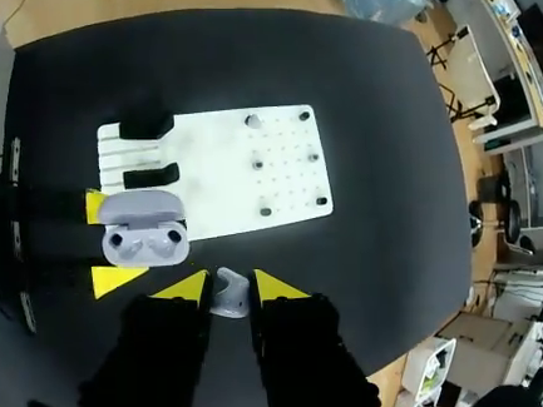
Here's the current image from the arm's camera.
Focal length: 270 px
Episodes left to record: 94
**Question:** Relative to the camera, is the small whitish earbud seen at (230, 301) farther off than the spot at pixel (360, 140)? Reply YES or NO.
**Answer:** NO

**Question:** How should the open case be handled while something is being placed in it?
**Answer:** Hold it steady with a light grip and avoid pressing on the open lid or its hinge.

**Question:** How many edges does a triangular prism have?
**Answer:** Nine edges

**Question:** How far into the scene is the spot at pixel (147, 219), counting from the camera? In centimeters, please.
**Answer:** Approx. 13.0 cm

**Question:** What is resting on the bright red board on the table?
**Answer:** The board is white, not red; it has several small pegs on it.

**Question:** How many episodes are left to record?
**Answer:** There are 94 episodes left to record.

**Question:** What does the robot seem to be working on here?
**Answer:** It seems to be putting an earbud into its open charging case.

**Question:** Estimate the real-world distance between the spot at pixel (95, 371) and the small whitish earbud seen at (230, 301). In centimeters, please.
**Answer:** Approx. 34.4 cm

